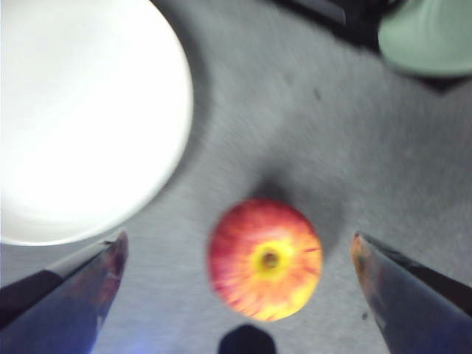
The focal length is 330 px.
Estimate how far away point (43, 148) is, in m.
0.248
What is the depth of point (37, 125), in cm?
25.0
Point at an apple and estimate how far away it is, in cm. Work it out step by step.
Location: (266, 254)
Edges: (242, 313), (286, 204)
Span in the image = sqrt((286 - 242)^2 + (313 - 204)^2) = 118 px
Physical span: about 6.4 cm
Depth = focal length * physical span / span in the image = 330 * 6.4 / 118 = 17.9 cm
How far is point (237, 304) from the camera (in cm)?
17.8
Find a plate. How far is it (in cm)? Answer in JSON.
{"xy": [97, 95], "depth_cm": 25.3}
